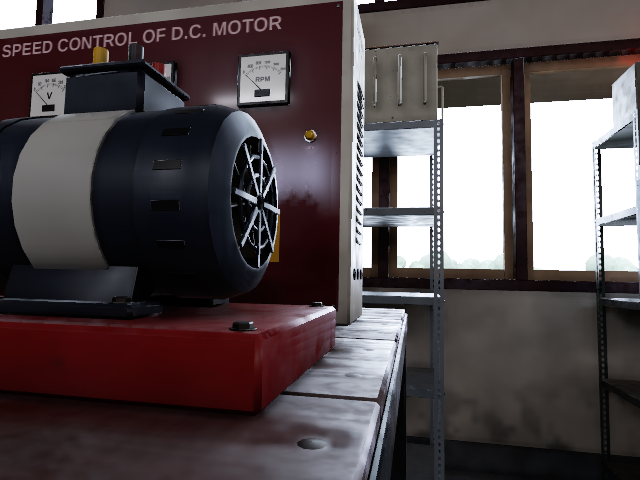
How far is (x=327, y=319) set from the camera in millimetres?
480

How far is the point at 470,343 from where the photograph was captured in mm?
2078

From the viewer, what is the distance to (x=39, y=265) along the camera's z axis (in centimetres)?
38.8

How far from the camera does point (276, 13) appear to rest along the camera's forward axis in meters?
0.828

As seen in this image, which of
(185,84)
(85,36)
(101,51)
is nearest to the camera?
(101,51)

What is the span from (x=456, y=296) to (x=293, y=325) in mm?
1894

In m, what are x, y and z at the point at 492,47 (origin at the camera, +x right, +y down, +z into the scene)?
(0.847, -0.945, 2.167)

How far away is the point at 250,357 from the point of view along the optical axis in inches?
10.68

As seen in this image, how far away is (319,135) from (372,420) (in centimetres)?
60.1

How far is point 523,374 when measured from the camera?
202.0 centimetres

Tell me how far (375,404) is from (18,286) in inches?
12.76

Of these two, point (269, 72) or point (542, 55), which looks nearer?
point (269, 72)

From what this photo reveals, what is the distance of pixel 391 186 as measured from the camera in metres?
2.264

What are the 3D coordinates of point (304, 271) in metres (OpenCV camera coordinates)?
(-0.027, 0.055, 0.777)

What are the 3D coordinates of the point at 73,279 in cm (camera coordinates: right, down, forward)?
(-21.2, 3.4, 38.0)

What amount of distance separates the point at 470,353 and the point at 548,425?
447 mm

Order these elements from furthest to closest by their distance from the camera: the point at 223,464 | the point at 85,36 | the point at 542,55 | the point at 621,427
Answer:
1. the point at 542,55
2. the point at 621,427
3. the point at 85,36
4. the point at 223,464

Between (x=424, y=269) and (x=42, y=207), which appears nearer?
(x=42, y=207)

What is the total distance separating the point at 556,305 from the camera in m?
2.015

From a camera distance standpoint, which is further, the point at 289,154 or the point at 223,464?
the point at 289,154

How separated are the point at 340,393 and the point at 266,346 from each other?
0.082m

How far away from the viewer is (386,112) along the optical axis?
182.3cm

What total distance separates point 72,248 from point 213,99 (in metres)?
0.546
